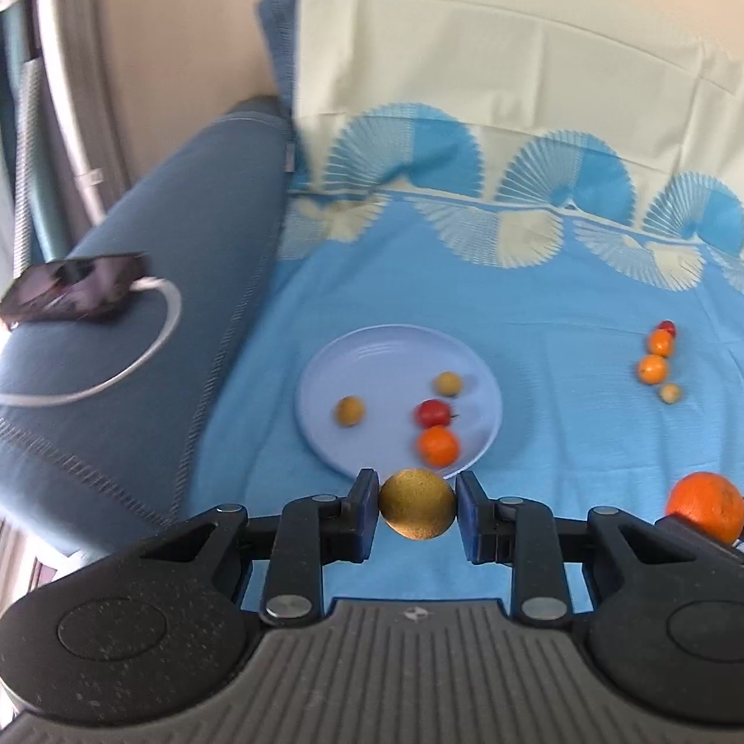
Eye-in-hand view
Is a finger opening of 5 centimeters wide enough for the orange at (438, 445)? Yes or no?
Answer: Yes
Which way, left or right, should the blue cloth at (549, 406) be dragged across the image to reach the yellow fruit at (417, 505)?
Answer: Left
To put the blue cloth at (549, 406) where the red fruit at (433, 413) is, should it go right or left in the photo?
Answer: Left
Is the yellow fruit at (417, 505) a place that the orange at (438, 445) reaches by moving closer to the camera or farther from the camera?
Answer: Closer
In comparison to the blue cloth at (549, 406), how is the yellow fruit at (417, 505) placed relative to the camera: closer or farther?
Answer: Closer
